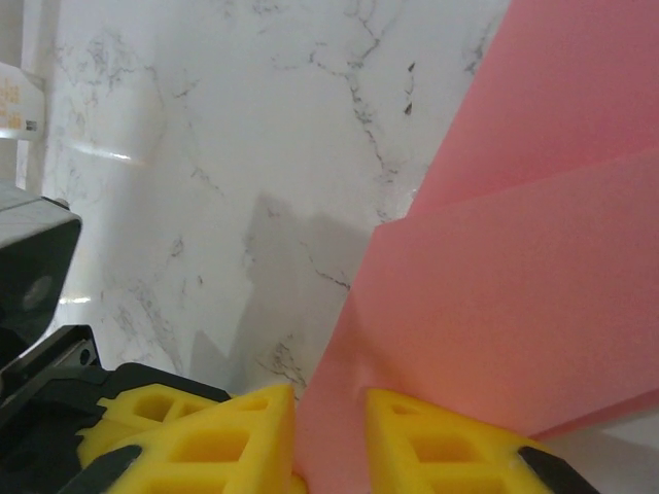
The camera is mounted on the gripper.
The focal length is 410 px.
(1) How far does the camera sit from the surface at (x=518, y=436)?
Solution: The z-distance from the camera to the surface at (x=518, y=436) is 67 millimeters.
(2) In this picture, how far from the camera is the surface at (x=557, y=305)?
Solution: Seen from the camera, the surface at (x=557, y=305) lies at a depth of 68 millimeters.
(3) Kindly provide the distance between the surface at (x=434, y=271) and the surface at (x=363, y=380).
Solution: Between the surface at (x=434, y=271) and the surface at (x=363, y=380), the distance is 32 millimeters.
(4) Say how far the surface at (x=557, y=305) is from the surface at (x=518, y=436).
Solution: A string stretched from the surface at (x=557, y=305) to the surface at (x=518, y=436) would measure 23 millimeters.
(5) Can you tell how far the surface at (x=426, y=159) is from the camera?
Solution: The distance from the camera to the surface at (x=426, y=159) is 97 millimeters.
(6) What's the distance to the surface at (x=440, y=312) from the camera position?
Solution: In this image, the depth of the surface at (x=440, y=312) is roughly 81 millimeters.
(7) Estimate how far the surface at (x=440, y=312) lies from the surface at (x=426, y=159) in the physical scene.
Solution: The 3D distance between the surface at (x=426, y=159) and the surface at (x=440, y=312) comes to 37 millimeters.
